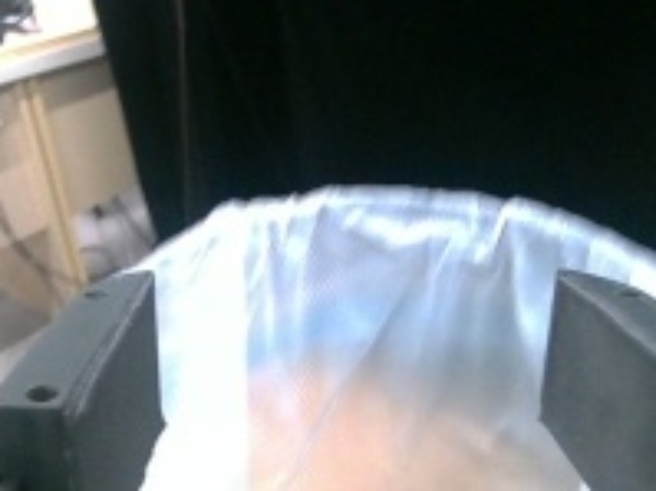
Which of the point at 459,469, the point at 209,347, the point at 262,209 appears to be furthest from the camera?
the point at 459,469

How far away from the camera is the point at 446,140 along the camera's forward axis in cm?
131.4

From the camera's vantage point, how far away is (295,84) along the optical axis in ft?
4.895

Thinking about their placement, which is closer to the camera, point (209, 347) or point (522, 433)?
point (209, 347)

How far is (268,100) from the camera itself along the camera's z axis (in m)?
1.524

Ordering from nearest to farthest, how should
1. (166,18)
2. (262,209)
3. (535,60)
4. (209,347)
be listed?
(209,347) < (262,209) < (535,60) < (166,18)

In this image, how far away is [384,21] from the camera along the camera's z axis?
130.5 centimetres

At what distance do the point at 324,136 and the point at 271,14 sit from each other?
0.864 ft

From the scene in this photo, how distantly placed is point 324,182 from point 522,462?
1187mm

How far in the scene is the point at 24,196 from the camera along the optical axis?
5.132 feet

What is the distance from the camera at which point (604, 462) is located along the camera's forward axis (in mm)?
90

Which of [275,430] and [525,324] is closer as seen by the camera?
[525,324]

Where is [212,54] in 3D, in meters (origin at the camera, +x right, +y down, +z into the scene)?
(-0.233, -0.381, 1.440)

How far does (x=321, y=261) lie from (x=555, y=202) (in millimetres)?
934

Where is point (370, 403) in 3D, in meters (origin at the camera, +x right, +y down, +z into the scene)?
(0.024, 0.090, 0.404)

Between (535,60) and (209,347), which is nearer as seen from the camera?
(209,347)

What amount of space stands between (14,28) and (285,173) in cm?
69.6

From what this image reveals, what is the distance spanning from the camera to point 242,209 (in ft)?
1.184

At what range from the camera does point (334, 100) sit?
4.725ft

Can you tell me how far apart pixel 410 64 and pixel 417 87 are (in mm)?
42

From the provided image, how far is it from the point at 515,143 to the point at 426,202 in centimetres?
90.9

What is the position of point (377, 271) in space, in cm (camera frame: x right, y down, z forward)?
(2.5, 1.4, 37.3)

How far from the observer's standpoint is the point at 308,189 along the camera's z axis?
5.184 feet
